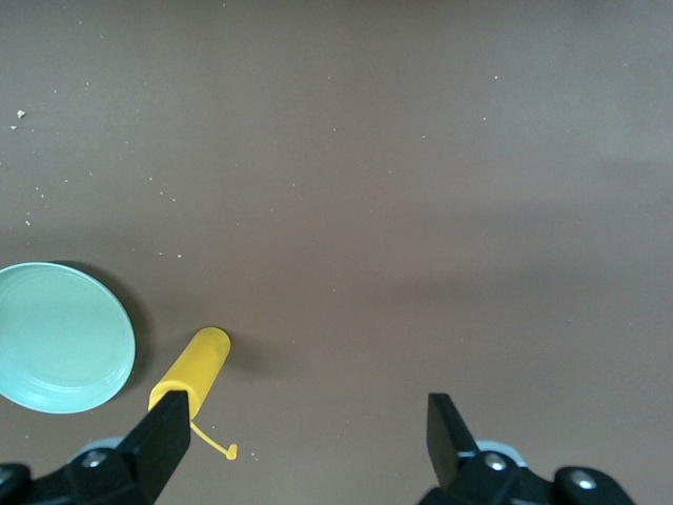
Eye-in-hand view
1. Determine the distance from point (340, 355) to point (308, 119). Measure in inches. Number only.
11.5
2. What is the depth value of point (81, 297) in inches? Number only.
19.4
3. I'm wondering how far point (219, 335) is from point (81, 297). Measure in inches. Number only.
6.8
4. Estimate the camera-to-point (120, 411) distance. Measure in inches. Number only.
21.2
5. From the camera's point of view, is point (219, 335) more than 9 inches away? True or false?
true
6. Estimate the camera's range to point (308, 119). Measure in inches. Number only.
18.0
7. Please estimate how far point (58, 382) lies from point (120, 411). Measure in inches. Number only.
3.4
